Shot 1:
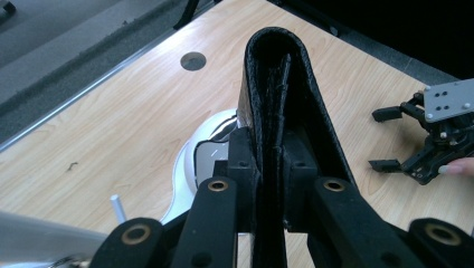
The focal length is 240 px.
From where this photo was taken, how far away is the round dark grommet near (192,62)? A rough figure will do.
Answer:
465 millimeters
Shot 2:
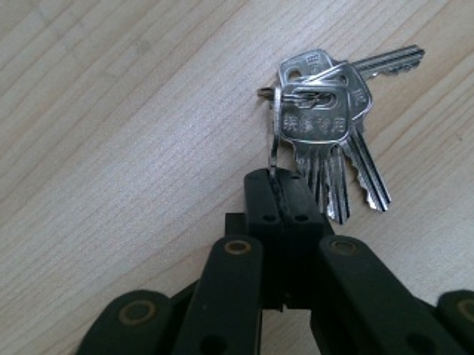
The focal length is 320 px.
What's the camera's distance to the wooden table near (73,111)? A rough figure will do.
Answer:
115 millimeters
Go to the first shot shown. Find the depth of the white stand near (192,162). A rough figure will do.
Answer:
260 millimeters
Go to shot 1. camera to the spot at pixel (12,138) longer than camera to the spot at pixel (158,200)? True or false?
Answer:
True
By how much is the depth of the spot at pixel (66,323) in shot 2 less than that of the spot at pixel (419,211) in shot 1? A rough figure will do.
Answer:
232 millimeters
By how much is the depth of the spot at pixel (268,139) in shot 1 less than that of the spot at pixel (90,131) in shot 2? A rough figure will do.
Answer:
23 millimeters
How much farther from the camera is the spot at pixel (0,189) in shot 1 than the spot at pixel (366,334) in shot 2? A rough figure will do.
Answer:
290 millimeters
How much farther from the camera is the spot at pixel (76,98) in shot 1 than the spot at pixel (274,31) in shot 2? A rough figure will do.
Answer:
1024 millimeters
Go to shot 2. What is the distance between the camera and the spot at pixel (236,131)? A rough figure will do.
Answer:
114 millimeters
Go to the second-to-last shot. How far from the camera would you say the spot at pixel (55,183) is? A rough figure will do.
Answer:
347 millimeters
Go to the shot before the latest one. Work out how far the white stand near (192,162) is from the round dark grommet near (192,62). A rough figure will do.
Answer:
268 millimeters
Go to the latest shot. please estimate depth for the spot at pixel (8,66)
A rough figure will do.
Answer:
116 millimeters
